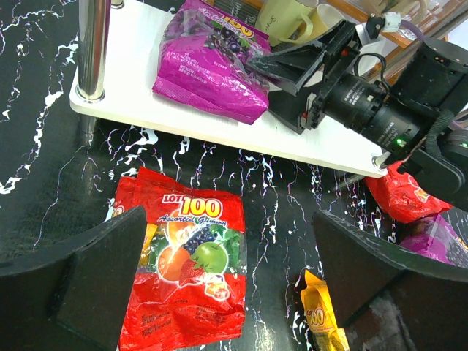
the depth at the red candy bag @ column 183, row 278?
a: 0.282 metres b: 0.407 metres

a

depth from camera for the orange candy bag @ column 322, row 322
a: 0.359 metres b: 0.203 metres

a

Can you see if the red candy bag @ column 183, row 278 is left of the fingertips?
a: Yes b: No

a

